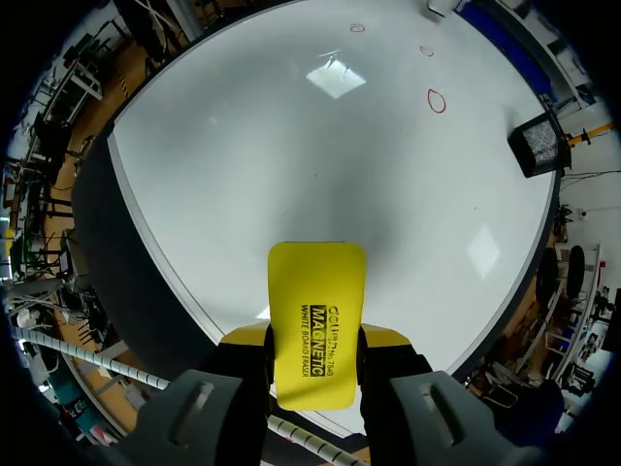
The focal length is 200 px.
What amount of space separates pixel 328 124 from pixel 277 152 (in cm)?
5.4

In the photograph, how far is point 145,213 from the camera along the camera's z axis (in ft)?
0.53

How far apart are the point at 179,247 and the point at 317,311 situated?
149 millimetres

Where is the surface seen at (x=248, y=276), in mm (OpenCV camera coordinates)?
(-57, 33, 166)

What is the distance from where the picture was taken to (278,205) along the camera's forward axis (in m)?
0.17

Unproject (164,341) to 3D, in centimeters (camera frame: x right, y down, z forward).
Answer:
(-17.1, 11.7, 16.3)

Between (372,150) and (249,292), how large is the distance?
0.17m

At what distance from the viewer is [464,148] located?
17.4 centimetres

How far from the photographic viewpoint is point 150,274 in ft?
0.53

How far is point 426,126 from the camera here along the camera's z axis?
0.567ft

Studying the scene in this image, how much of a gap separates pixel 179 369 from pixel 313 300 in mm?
211

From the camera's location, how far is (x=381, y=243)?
0.17 m

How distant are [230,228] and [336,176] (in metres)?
0.10

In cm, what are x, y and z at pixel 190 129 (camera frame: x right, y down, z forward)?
(-13.3, -11.5, 16.5)

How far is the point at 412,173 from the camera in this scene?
0.564 feet

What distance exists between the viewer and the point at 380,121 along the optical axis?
0.17 metres

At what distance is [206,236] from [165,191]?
0.234ft

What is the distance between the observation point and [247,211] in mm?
167
